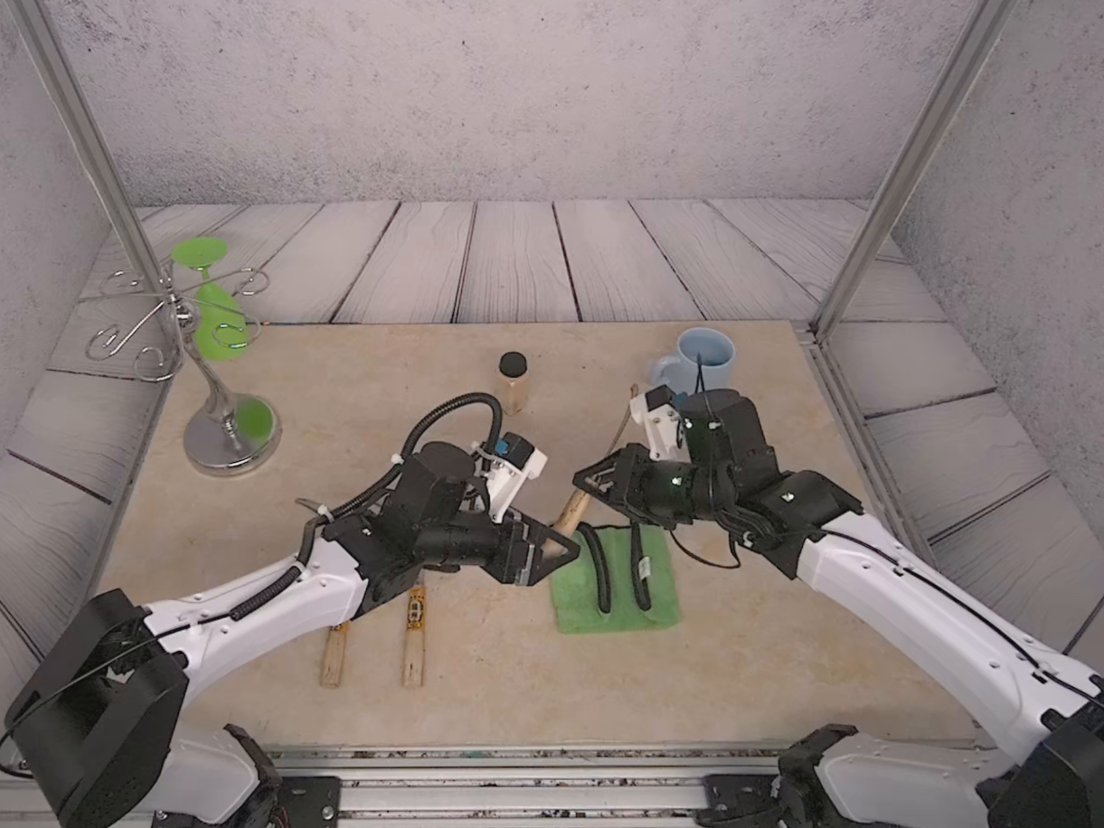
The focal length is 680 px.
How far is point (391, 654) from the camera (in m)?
0.861
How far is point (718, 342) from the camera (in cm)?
111.2
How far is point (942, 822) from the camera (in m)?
0.520
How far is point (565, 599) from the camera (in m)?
0.887
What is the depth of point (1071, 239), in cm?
76.4
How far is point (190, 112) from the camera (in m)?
0.970
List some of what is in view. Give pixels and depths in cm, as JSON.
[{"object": "silver metal glass rack", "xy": [227, 433], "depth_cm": 107.0}, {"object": "small jar black lid", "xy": [513, 363], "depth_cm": 105.5}]
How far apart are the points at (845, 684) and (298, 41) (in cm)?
107.1
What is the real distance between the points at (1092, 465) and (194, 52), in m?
1.175
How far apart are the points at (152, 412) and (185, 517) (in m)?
0.262
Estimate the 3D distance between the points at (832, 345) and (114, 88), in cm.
126.2
